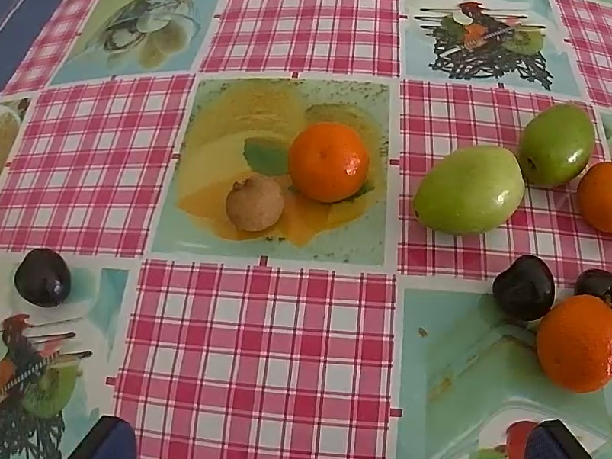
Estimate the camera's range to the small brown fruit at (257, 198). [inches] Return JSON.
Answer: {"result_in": 8.0}
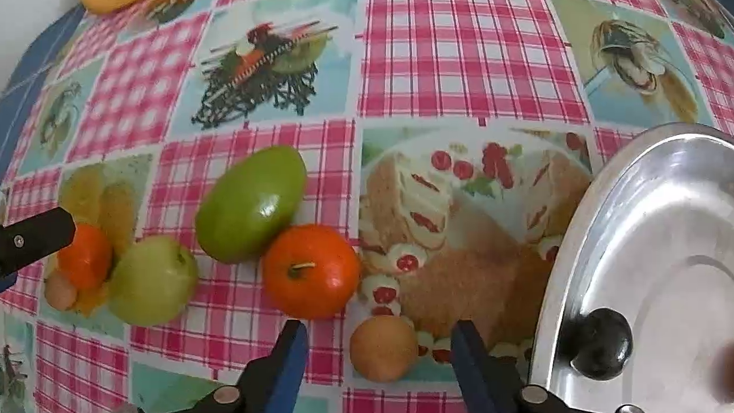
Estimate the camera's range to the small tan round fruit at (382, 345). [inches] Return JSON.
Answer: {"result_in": 4.6}
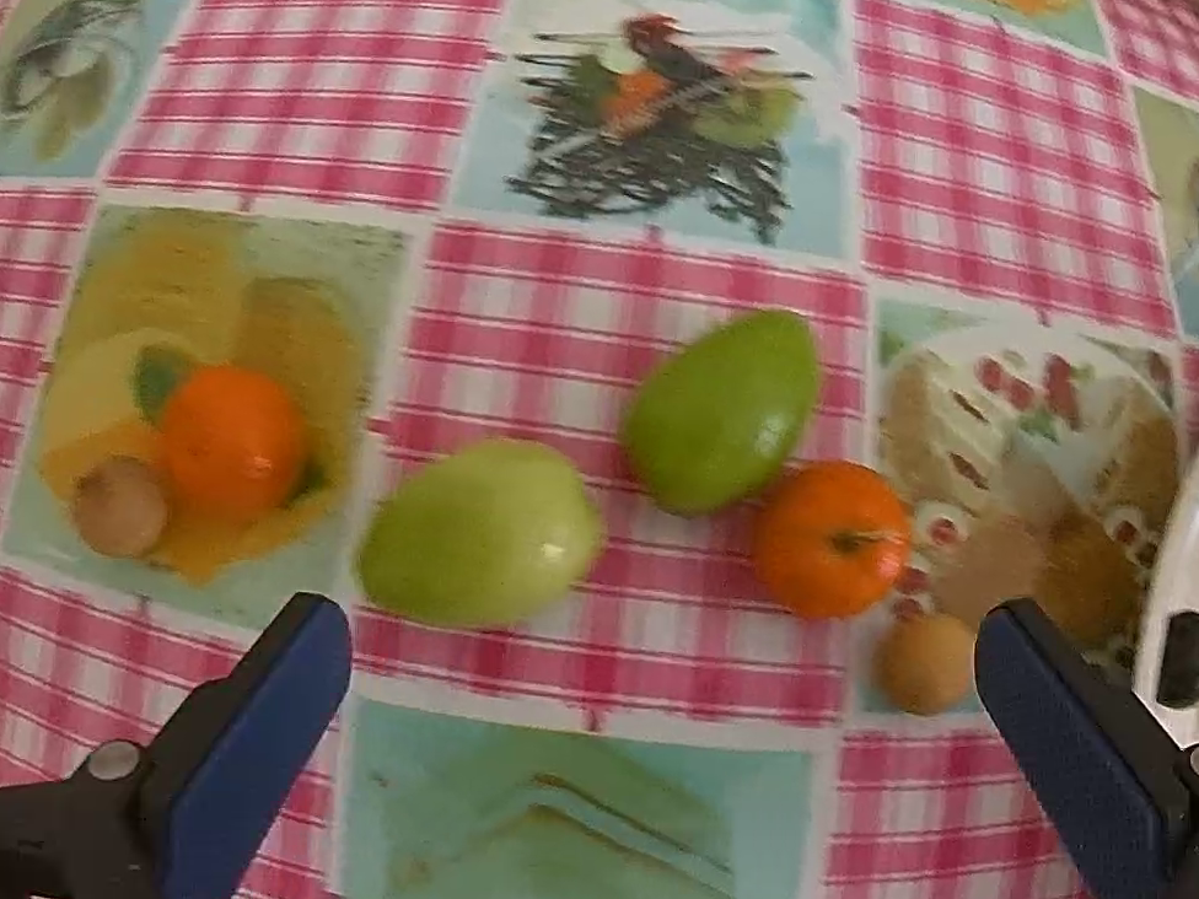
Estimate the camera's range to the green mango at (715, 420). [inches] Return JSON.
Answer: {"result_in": 6.3}
